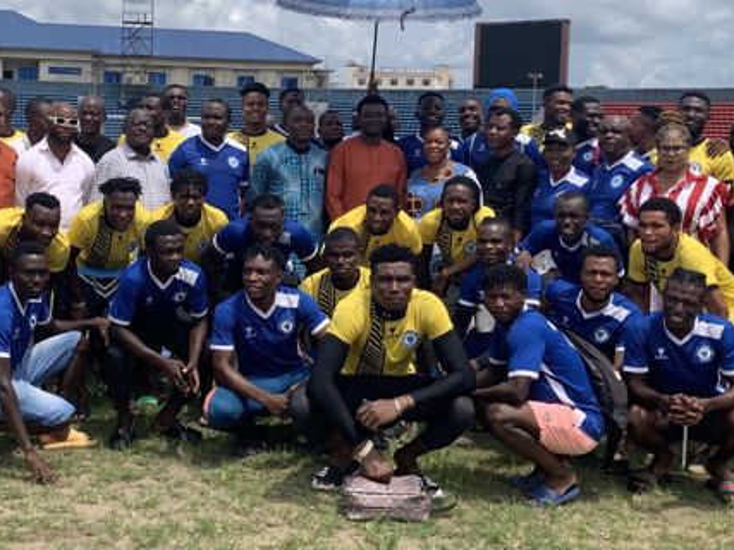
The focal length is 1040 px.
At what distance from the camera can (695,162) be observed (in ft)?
24.2

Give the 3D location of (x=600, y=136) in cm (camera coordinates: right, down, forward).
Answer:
(157, -93, 711)

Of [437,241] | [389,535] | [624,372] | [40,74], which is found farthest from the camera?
[40,74]

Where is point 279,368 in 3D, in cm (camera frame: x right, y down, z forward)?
(-51, 55, 604)

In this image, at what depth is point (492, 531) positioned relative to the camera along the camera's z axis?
4.79 m

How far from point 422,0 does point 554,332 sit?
7.27m

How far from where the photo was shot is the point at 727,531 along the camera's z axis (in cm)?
499

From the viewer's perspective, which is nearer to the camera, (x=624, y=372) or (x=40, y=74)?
(x=624, y=372)

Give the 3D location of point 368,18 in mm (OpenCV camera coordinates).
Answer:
(15, -2839, 11514)

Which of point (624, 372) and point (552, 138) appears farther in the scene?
point (552, 138)

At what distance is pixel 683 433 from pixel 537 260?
4.76ft

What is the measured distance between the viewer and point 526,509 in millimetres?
5154

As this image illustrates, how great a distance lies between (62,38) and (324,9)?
192 feet

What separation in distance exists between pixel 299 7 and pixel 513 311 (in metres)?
7.40

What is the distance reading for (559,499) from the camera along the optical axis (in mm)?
5271

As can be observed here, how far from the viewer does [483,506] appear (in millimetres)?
5177

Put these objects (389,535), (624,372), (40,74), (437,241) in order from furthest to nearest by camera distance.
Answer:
(40,74), (437,241), (624,372), (389,535)

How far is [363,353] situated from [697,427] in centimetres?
178

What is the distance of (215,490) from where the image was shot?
529 cm

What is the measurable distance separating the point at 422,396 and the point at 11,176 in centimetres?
332

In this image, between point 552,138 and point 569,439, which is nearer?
point 569,439

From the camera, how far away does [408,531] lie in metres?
4.77

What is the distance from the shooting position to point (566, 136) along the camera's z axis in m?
7.29
